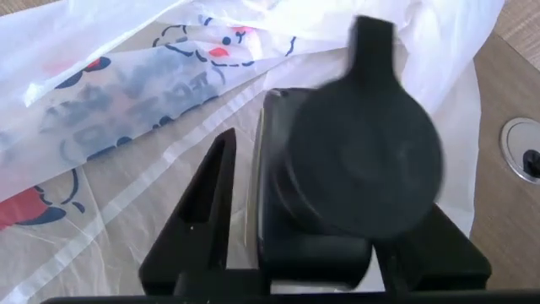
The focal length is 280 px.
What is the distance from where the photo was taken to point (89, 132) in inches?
6.37

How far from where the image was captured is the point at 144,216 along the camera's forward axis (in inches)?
6.54

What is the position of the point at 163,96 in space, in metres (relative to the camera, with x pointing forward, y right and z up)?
(0.178, -0.068, 0.035)

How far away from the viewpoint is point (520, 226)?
0.687 feet

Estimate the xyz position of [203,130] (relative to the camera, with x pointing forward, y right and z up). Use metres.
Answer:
(0.186, -0.043, 0.014)

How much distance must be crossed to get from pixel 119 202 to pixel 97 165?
2.6cm

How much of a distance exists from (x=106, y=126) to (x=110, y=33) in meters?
0.055

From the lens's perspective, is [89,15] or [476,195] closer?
[89,15]

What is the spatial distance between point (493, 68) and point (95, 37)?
0.315 metres

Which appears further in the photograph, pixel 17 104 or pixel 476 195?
pixel 476 195

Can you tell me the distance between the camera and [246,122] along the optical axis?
0.193 m

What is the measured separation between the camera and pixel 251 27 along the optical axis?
0.584 ft

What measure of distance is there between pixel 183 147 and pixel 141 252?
0.226 feet

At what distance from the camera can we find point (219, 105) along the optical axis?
0.632 ft

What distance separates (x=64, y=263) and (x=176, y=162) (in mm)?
83

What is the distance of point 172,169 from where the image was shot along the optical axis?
176mm

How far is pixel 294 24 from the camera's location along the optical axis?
0.181m

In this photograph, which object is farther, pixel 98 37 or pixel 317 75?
pixel 317 75

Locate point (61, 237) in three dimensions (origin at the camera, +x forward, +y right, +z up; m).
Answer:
(0.155, -0.119, -0.050)

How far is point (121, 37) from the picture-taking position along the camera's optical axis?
5.69 inches

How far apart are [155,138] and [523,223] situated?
0.932 feet
